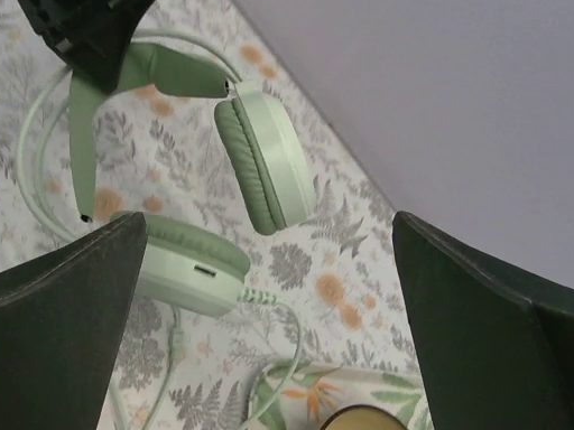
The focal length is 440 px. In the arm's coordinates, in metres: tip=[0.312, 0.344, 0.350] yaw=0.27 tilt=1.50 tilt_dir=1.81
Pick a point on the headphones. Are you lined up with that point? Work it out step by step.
Headphones: at (195, 270)
Spot straight below the gripper: (120, 381)
Error right in the image ≈ 0.004 m
Error up in the image ≈ 0.026 m
Image right, in the arm's axes = (cos(yaw), sin(yaw)) = (cos(0.27), sin(0.27)) = (0.964, 0.267)
Image up, in the arm's axes = (-sin(yaw), cos(yaw)) = (-0.267, 0.964)
Move = error right * image right + error up * image up = 0.004 * (0.964, 0.267) + 0.026 * (-0.267, 0.964) = (-0.003, 0.026) m
Target = tip + move = (0.312, 0.344) + (-0.003, 0.026) = (0.309, 0.370) m
Length of the move = sqrt((-0.003)^2 + 0.026^2) = 0.026 m
Lined up (within 0.02 m)? 0.026 >= 0.02, so no
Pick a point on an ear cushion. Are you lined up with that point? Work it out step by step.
Ear cushion: at (234, 130)
Spot straight below the gripper: (120, 381)
Error right in the image ≈ 0.013 m
Error up in the image ≈ 0.114 m
Image right, in the arm's axes = (cos(yaw), sin(yaw)) = (cos(0.27), sin(0.27)) = (0.964, 0.267)
Image up, in the arm's axes = (-sin(yaw), cos(yaw)) = (-0.267, 0.964)
Move = error right * image right + error up * image up = 0.013 * (0.964, 0.267) + 0.114 * (-0.267, 0.964) = (-0.018, 0.113) m
Target = tip + move = (0.312, 0.344) + (-0.018, 0.113) = (0.294, 0.457) m
Length of the move = sqrt((-0.018)^2 + 0.113^2) = 0.114 m
Lined up (within 0.02 m)? 0.114 >= 0.02, so no
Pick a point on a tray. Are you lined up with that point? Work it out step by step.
Tray: at (320, 390)
Spot straight below the gripper: (120, 381)
Error right in the image ≈ 0.206 m
Error up in the image ≈ 0.007 m, ignoring height (the point only appears below the landing spot because of the viewpoint)
Image right, in the arm's axes = (cos(yaw), sin(yaw)) = (cos(0.27), sin(0.27)) = (0.964, 0.267)
Image up, in the arm's axes = (-sin(yaw), cos(yaw)) = (-0.267, 0.964)
Move = error right * image right + error up * image up = 0.206 * (0.964, 0.267) + 0.007 * (-0.267, 0.964) = (0.197, 0.062) m
Target = tip + move = (0.312, 0.344) + (0.197, 0.062) = (0.509, 0.406) m
Length of the move = sqrt(0.197^2 + 0.062^2) = 0.207 m
Lined up (within 0.02 m)? 0.207 >= 0.02, so no
